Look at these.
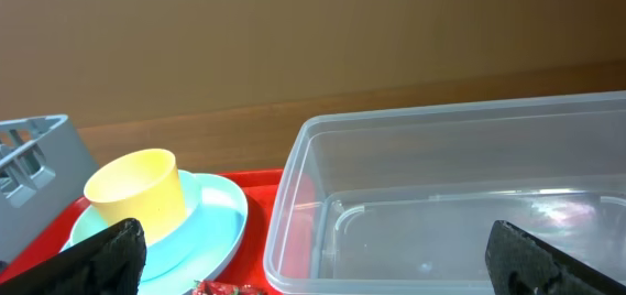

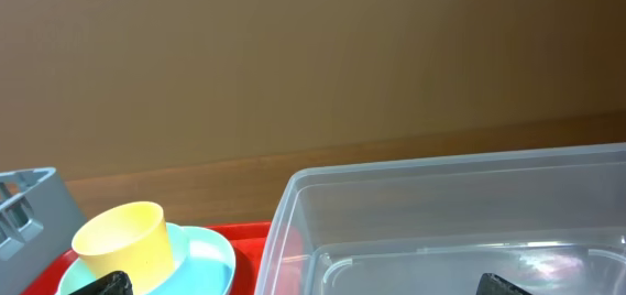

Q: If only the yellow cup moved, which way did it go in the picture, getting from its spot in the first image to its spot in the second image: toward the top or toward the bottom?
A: toward the bottom
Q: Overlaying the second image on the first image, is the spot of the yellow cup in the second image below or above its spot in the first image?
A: below
